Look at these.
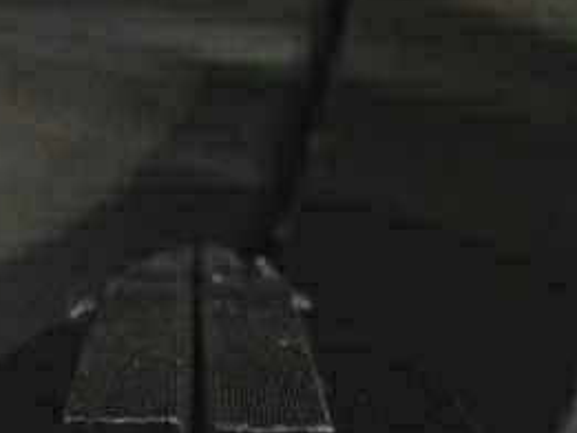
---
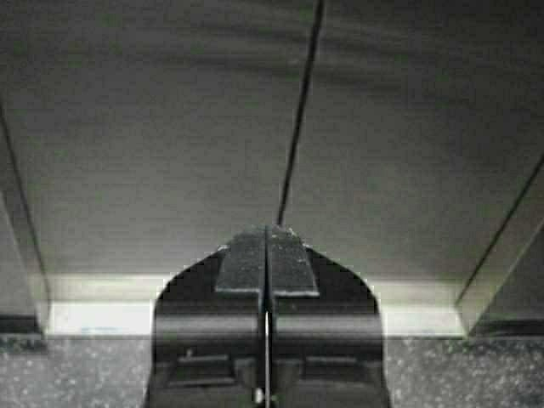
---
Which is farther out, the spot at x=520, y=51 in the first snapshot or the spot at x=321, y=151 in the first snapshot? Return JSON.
{"value": "spot at x=321, y=151 in the first snapshot"}

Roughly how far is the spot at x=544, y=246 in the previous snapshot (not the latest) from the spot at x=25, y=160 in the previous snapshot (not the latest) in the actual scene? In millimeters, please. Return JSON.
{"value_mm": 86}

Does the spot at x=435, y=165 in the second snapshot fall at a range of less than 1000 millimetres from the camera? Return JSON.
{"value": true}

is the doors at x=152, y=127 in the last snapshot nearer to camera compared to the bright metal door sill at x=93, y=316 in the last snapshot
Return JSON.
{"value": true}

